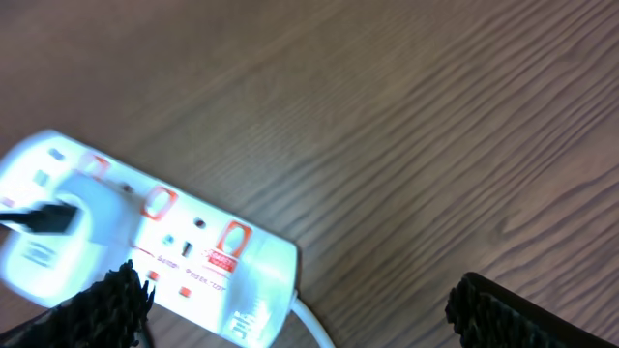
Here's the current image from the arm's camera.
Query: In order to align with the white adapter near (218, 265), should the arm translate left or right? Tell me briefly.
Result: left
Query: How far does the camera sit from the white adapter near (218, 265)? Round it. Tell me briefly.
Result: I'd estimate 19 cm.
